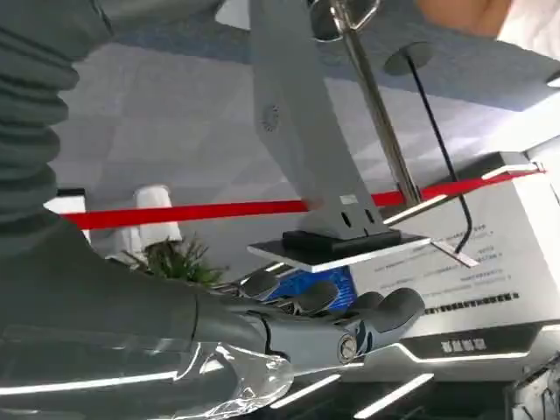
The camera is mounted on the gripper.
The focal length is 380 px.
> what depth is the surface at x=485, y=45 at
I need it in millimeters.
2206mm
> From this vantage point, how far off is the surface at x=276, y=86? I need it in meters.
1.228m
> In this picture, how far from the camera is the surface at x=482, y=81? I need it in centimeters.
268.2cm
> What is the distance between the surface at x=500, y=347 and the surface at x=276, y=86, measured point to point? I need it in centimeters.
529.2cm
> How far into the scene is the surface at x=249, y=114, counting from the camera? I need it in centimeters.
228.8cm
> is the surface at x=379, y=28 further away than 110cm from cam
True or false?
true
